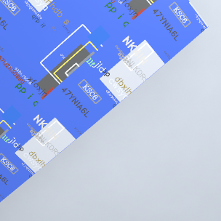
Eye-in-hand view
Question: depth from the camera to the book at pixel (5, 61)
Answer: 17 cm.

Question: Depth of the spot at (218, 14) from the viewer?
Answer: 19 cm.

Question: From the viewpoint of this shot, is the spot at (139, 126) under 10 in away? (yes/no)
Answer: Yes.

